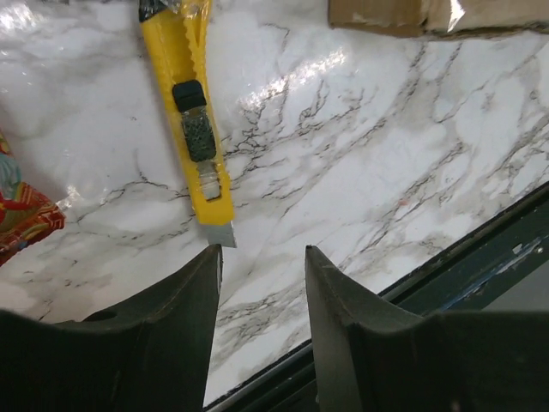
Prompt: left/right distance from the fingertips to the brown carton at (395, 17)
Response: 5.7 cm to the right, approximately.

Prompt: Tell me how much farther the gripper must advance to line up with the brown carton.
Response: It's 7.1 cm.

